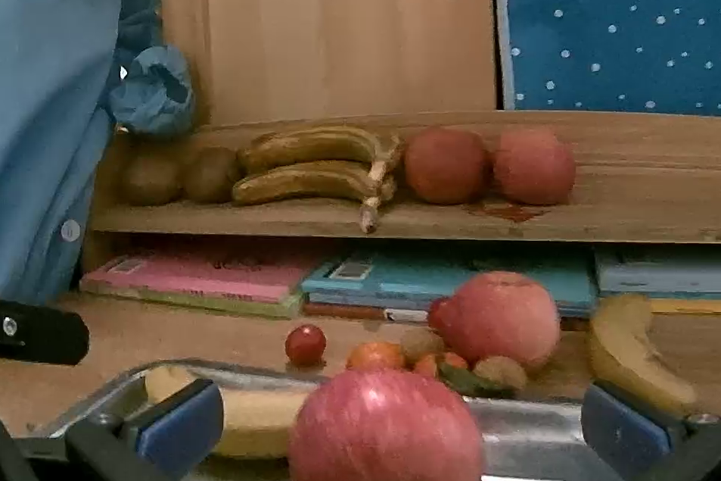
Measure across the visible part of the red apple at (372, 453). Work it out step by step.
Real span ~ 6.5 cm
Edge pixels: (288, 453), (482, 453)
Apparent span = 482 - 288 = 194 px
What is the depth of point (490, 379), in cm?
27.1
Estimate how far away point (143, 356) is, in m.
0.349
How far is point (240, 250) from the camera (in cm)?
51.2
